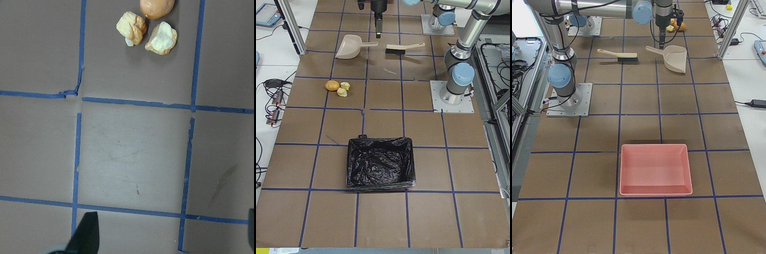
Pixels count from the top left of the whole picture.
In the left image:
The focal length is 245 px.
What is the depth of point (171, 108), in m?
0.514
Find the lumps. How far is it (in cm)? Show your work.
Pixel: (133, 27)
Endpoints: (119, 21), (142, 36)
Apparent span = √((142 - 119)² + (36 - 21)²) = 27 px
Actual span ≈ 5.3 cm
Distance = focal length · actual span / apparent span = 245 · 5.3 / 27 = 48.1 cm
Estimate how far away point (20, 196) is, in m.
0.554
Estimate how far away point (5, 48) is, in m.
0.522
